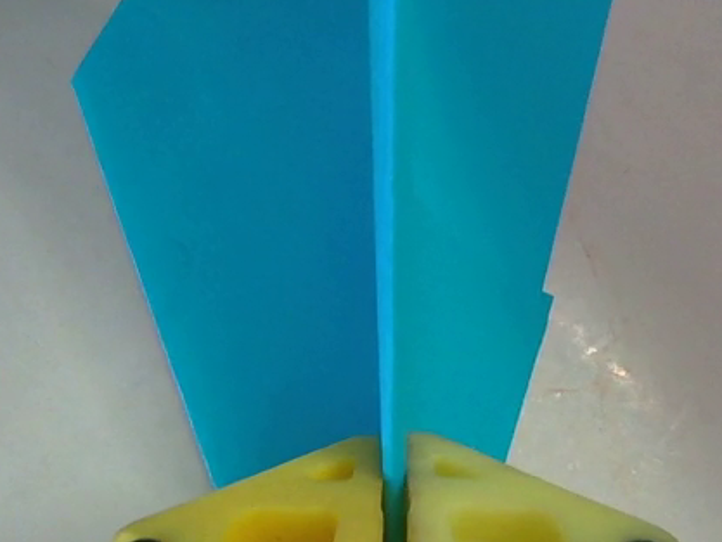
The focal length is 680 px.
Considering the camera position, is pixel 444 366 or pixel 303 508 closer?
pixel 303 508

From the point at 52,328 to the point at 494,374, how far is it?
7.5 centimetres

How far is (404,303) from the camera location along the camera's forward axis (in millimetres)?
121

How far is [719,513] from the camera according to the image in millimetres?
122

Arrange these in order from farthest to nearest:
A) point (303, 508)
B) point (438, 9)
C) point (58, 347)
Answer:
point (438, 9) → point (58, 347) → point (303, 508)

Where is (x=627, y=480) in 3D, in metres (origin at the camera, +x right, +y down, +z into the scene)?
(0.047, 0.037, 0.121)

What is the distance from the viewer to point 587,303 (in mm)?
131

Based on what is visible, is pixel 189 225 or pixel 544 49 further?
pixel 544 49

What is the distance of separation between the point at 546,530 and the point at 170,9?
0.117 m

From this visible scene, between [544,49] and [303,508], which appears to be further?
[544,49]

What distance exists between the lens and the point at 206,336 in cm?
11.6

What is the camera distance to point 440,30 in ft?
0.467

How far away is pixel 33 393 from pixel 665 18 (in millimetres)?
156

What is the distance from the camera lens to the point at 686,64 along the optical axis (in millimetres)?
154

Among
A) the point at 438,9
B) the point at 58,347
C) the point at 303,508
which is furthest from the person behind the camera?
the point at 438,9

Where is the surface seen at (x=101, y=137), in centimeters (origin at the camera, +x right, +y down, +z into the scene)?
(-4.8, -2.5, 12.5)

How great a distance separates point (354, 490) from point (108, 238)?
2.71 inches

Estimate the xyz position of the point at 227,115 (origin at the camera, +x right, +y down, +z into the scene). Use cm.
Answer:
(-2.5, -3.0, 12.9)

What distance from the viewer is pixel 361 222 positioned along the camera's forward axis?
12.6 cm

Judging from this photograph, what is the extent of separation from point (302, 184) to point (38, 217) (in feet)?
0.151

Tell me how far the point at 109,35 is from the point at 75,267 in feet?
0.156

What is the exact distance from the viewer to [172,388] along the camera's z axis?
0.114 m

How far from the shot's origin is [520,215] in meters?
0.133
